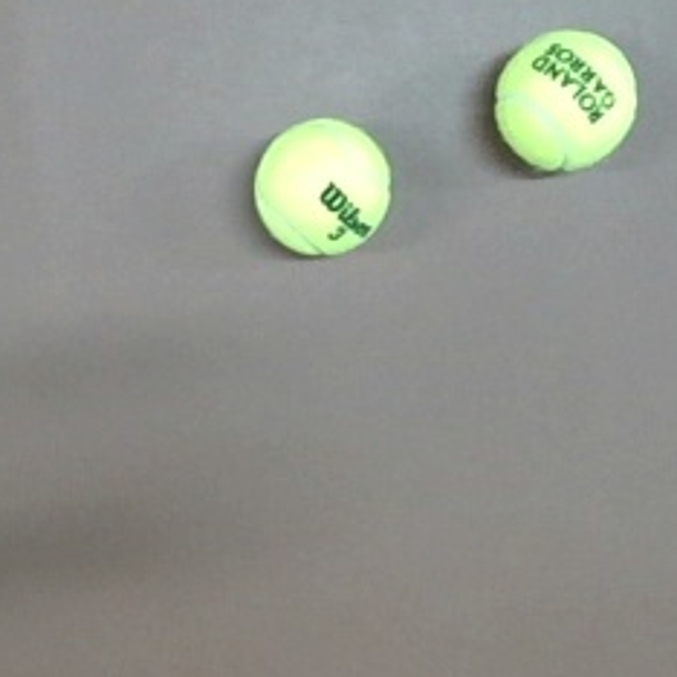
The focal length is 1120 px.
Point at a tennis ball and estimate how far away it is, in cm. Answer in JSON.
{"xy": [565, 88], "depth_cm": 53.1}
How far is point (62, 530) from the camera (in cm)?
64.2
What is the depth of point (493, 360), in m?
0.621
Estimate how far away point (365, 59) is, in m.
0.587
